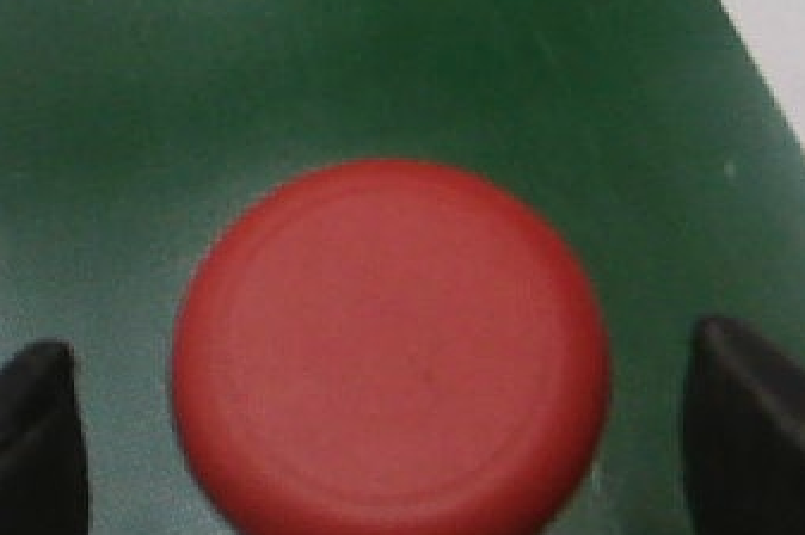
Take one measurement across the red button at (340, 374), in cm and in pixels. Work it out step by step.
Physical span ≈ 4.1 cm
Endpoints: (173, 374), (607, 374)
Apparent span = 607 − 173 = 434 px
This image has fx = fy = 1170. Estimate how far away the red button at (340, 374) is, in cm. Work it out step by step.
Distance from the camera = focal length × physical span / apparent span = 1170 × 4.1 / 434 = 11.1 cm
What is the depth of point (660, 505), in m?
0.16
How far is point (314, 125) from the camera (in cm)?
20.0
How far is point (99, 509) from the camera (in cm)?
16.6
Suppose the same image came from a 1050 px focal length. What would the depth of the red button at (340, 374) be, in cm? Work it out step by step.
Distance from the camera = focal length × physical span / apparent span = 1050 × 4.1 / 434 = 9.9 cm
